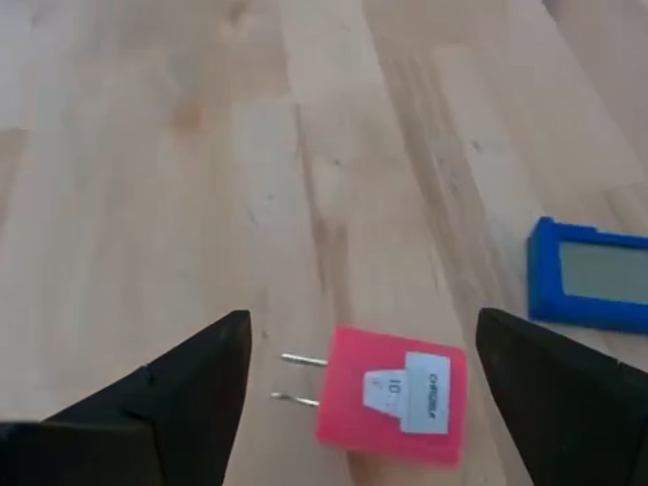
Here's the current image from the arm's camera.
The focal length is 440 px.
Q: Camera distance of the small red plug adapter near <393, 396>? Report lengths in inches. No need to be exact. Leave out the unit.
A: 5
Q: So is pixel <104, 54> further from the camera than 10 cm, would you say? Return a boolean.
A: true
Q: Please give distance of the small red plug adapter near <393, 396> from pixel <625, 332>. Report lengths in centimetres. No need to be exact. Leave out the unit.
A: 9
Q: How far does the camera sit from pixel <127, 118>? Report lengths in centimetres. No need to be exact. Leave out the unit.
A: 23
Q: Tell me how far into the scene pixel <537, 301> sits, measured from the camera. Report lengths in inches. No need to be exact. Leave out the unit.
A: 6
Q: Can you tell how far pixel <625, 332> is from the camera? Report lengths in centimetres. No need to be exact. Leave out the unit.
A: 15
